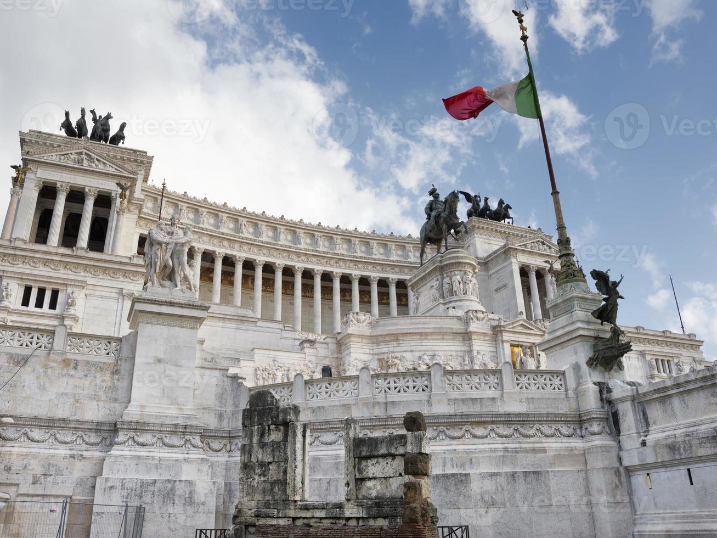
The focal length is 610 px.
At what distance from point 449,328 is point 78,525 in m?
27.8

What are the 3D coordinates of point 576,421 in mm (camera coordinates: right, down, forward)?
(6507, 4549, 18140)

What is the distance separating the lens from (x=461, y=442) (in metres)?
17.6

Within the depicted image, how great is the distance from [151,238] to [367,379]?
868 cm

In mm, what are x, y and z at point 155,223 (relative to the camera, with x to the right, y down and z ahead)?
(-22385, -5049, 68203)

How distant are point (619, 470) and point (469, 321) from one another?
2416 centimetres

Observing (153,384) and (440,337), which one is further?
(440,337)

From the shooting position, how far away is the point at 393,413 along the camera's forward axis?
59.1ft

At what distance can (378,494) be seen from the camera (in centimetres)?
1163

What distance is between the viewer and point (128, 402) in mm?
18488

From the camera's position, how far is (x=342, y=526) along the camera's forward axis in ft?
36.7

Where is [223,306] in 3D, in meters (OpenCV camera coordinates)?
(-9.03, 2.49, 41.27)

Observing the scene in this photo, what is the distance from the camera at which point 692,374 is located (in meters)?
15.6

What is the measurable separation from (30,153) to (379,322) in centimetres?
4025

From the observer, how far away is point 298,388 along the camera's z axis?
62.2 ft

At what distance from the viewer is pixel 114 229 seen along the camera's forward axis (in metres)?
60.3

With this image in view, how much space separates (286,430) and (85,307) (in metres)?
34.6

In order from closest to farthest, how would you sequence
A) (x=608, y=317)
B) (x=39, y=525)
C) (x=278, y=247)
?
(x=39, y=525) → (x=608, y=317) → (x=278, y=247)

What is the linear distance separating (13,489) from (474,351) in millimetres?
29230

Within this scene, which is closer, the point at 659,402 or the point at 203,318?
the point at 659,402

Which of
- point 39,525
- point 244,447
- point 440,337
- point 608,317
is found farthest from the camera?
point 440,337

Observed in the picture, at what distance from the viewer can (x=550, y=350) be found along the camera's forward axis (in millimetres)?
21215
